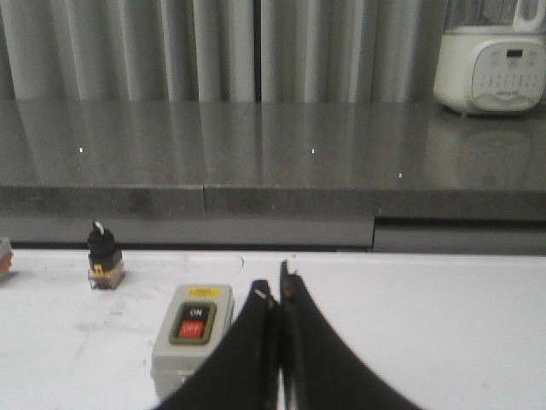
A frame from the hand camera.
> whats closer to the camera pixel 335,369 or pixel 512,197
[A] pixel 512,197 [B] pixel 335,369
[B]
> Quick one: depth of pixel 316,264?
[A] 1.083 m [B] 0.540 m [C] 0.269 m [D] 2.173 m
[B]
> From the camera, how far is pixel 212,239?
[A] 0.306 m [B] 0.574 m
[B]
